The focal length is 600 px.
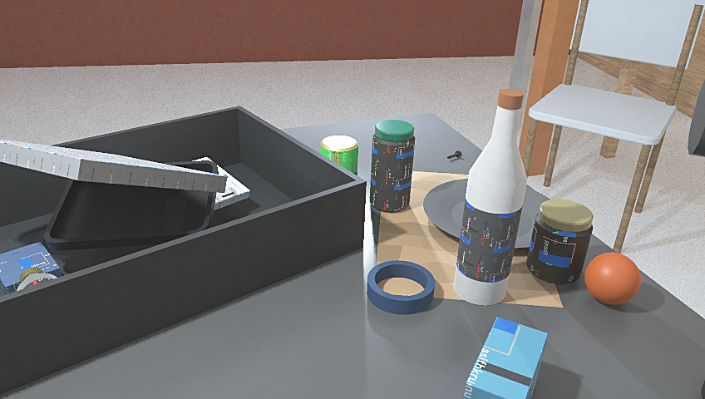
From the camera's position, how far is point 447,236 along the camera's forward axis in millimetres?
1011

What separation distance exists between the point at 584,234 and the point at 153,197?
0.645 m

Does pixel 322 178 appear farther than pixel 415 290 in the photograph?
Yes

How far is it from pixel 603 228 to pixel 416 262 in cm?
164.6

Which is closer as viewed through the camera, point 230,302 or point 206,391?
point 206,391

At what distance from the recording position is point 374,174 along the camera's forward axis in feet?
3.453

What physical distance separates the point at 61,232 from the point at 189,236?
0.238m

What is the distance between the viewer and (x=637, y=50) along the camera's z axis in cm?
222.8

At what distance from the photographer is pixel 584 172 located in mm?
2770

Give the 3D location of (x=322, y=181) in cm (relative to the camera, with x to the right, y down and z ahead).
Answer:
(-5.1, -3.0, 100.0)

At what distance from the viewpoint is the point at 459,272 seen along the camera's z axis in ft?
2.808

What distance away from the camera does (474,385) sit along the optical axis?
62.4 centimetres

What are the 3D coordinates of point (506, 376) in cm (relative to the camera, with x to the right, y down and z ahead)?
(16.3, 18.8, 63.6)

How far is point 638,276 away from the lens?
0.829 meters

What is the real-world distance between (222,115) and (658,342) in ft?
2.725

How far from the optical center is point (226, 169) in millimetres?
1201

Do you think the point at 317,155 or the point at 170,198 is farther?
the point at 317,155
